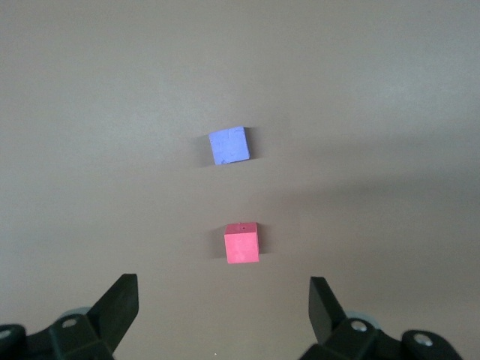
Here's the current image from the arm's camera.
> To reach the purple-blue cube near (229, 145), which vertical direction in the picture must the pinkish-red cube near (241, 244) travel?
up
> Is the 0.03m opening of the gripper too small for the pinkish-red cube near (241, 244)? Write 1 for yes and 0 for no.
1
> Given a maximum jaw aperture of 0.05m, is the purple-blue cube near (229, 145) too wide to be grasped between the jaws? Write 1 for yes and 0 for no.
1
